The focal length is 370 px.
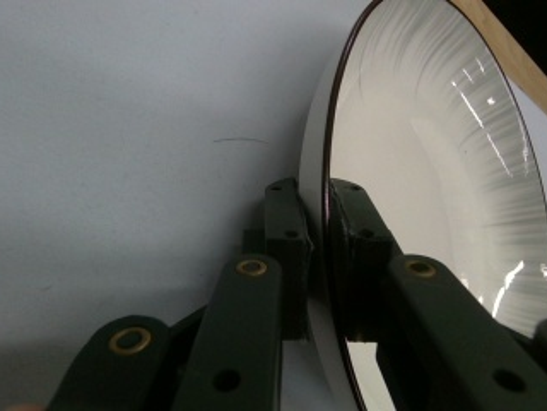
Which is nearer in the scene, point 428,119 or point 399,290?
point 399,290

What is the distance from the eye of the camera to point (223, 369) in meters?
0.050

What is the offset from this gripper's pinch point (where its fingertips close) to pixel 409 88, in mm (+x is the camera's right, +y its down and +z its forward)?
(55, -64, 64)

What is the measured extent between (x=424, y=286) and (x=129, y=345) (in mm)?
51

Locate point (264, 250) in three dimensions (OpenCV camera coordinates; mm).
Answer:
(-2, 11, 88)

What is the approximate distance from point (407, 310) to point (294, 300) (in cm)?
2.5

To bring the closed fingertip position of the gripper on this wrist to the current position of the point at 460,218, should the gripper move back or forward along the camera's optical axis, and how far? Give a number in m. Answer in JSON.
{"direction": "forward", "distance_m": 0.084}

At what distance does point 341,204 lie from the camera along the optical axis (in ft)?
0.297

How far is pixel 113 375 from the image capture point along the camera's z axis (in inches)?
2.01

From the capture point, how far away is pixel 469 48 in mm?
190

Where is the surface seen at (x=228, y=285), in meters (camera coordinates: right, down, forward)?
(-0.008, 0.015, 0.068)

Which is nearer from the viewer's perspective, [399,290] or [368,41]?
[399,290]

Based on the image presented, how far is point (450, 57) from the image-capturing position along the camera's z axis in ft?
0.605

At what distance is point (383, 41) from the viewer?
156mm

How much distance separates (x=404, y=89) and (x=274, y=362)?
0.518 ft

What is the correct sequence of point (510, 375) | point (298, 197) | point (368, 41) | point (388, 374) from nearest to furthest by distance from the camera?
1. point (510, 375)
2. point (388, 374)
3. point (298, 197)
4. point (368, 41)

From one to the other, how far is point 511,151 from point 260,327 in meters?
0.202

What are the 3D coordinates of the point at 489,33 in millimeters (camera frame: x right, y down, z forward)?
(213, -169, 361)

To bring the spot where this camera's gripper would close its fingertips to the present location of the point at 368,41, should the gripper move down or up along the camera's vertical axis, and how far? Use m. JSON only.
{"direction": "up", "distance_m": 0.075}

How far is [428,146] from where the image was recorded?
192 millimetres

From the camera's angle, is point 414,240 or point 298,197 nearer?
point 298,197

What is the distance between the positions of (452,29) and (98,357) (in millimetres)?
201

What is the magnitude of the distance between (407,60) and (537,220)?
0.370 ft

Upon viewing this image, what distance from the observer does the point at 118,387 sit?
0.049 meters

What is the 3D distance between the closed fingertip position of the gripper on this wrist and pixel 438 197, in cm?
11.1

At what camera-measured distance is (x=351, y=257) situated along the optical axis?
0.078 metres

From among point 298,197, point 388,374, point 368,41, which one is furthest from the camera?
point 368,41
